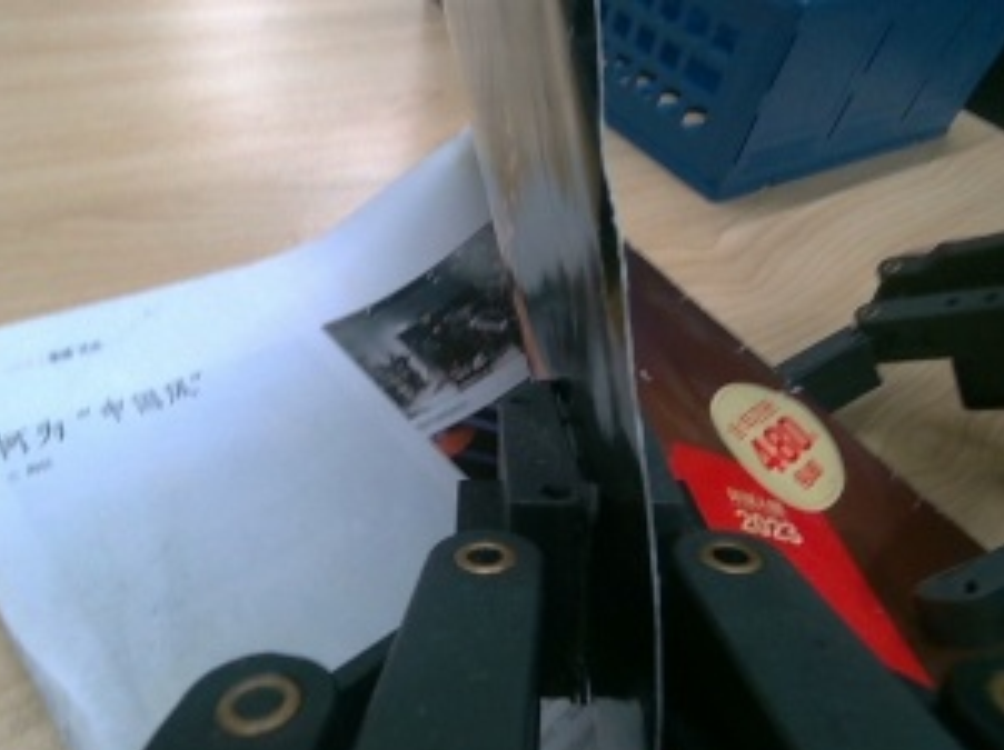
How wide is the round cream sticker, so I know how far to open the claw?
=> 0.045 m
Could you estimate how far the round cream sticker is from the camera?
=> 0.211 m
